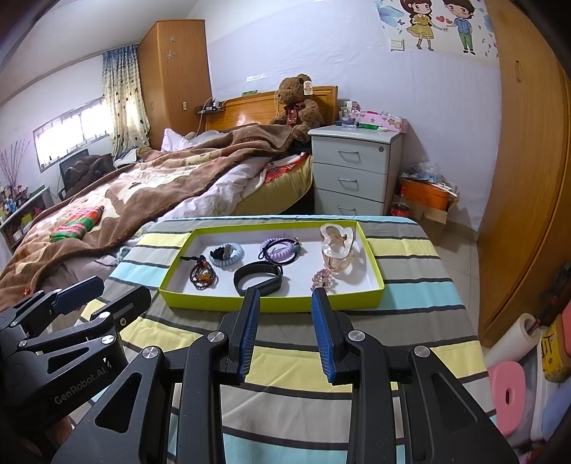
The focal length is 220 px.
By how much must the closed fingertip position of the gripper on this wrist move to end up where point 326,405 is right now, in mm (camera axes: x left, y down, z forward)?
(-37, 114, 25)

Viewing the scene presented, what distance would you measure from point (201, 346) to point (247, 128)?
4.163 ft

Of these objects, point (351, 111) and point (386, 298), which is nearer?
point (386, 298)

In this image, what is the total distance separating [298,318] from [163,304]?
18.6cm

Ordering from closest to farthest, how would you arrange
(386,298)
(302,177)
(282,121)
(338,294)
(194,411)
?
(194,411) → (338,294) → (386,298) → (302,177) → (282,121)

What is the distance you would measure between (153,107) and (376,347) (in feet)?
8.882

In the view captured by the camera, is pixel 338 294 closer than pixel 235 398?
No

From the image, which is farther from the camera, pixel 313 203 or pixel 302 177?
pixel 313 203

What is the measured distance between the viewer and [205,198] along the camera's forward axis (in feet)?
2.253

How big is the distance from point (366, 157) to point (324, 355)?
0.963 meters

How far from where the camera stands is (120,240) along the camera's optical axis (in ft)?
1.694

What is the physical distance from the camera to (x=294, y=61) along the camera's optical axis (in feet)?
4.027

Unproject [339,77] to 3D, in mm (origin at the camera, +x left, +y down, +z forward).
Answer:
(-362, -1063, 1123)

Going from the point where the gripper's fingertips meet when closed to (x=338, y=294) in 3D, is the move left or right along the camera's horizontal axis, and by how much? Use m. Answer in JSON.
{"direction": "right", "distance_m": 0.056}

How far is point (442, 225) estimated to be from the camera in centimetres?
96.4

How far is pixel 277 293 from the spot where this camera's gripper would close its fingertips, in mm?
147

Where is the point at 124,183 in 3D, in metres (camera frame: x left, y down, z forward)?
(0.883, -0.310, 0.948)

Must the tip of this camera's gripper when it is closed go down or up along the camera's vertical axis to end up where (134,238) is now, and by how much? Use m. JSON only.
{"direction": "up", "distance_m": 0.040}

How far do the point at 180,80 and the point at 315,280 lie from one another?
2.347 m

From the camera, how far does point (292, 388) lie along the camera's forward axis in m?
0.173

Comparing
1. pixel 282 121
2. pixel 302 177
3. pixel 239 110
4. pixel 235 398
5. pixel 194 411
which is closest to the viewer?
pixel 194 411

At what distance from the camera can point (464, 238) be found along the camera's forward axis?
107.5 cm

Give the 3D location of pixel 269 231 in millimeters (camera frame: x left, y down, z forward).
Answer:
(24, -13, 360)

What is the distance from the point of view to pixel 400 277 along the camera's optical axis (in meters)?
0.275

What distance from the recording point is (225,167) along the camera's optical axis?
0.828 metres

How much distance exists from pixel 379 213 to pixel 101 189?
5.952 feet

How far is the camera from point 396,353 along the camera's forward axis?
70mm
